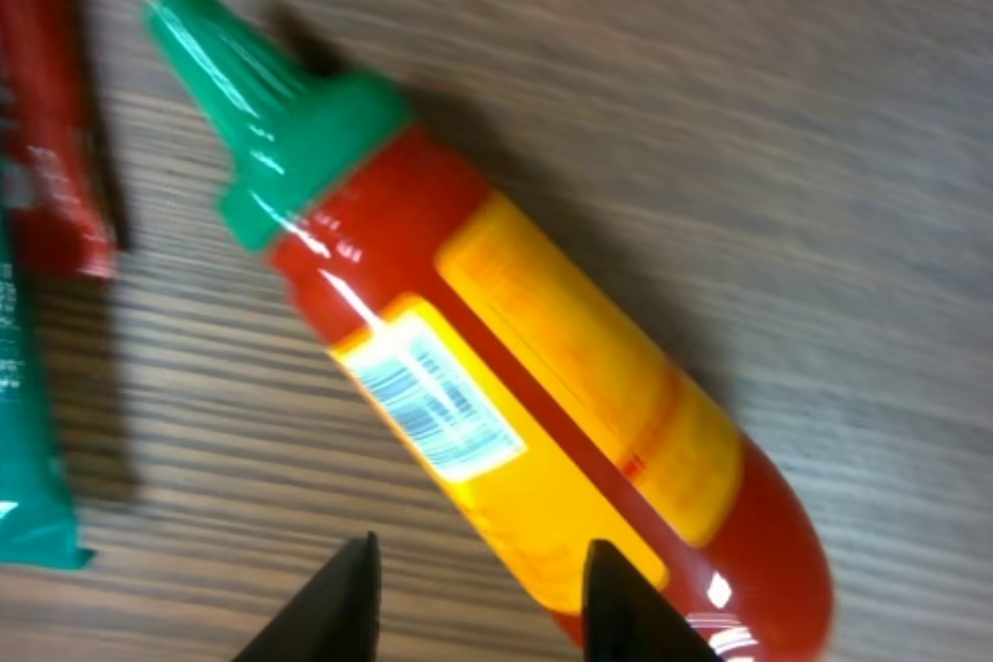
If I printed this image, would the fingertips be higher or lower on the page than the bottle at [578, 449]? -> lower
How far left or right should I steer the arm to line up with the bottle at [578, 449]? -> 1.7 centimeters right
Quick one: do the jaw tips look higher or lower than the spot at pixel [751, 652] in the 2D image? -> higher
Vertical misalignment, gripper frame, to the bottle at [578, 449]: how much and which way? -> 0.4 centimeters up
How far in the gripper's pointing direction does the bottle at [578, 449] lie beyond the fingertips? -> 2.5 centimeters
